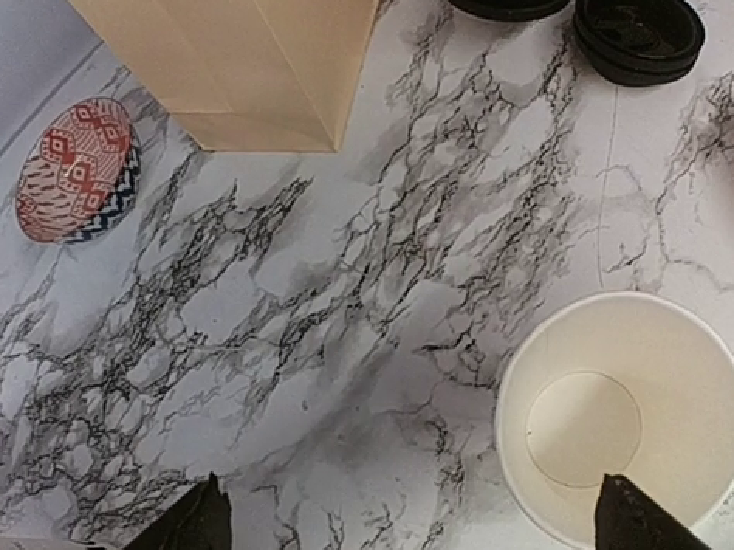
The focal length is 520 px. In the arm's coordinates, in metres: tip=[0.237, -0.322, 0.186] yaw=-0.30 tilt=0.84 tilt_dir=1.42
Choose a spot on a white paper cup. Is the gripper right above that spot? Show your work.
White paper cup: pixel (624, 385)
Going straight down, the gripper lands at: (467, 471)
Gap right in the picture ≈ 0.084 m
Gap up in the picture ≈ 0.039 m
Picture right, in the arm's axes = (cos(yaw), sin(yaw)) = (cos(-0.30), sin(-0.30)) = (0.955, -0.296)
Picture up, in the arm's axes = (-sin(yaw), cos(yaw)) = (0.296, 0.955)
Move = gap right × picture right + gap up × picture up = 0.084 × (0.955, -0.296) + 0.039 × (0.296, 0.955) = (0.092, 0.012) m
Goal = tip + move = (0.237, -0.322) + (0.092, 0.012) = (0.329, -0.310) m
Distance to move = √(0.092² + 0.012²) = 0.093 m
Lined up (within 0.02 m)? 0.093 ≥ 0.02, so no
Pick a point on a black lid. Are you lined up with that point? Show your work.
Black lid: pixel (635, 27)
Going straight down, the gripper lands at: (467, 471)
Gap right in the picture ≈ 0.134 m
Gap up in the picture ≈ 0.268 m
Picture right, in the arm's axes = (cos(yaw), sin(yaw)) = (cos(-0.30), sin(-0.30)) = (0.955, -0.296)
Picture up, in the arm's axes = (-sin(yaw), cos(yaw)) = (0.296, 0.955)
Move = gap right × picture right + gap up × picture up = 0.134 × (0.955, -0.296) + 0.268 × (0.296, 0.955) = (0.207, 0.216) m
Goal = tip + move = (0.237, -0.322) + (0.207, 0.216) = (0.444, -0.106) m
Distance to move = √(0.207² + 0.216²) = 0.299 m
Lined up (within 0.02 m)? 0.299 ≥ 0.02, so no
